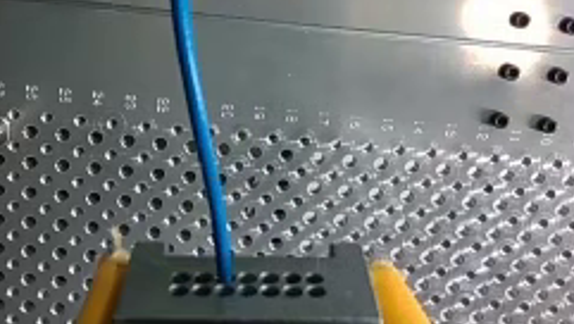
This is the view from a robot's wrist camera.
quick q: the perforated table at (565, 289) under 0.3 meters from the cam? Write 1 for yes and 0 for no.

0

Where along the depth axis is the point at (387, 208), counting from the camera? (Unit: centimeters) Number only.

46.9

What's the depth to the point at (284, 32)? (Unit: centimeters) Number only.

43.0

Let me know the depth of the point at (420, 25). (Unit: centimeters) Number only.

43.5

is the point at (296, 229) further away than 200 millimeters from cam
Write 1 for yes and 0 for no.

1

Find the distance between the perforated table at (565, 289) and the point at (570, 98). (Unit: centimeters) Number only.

12.9

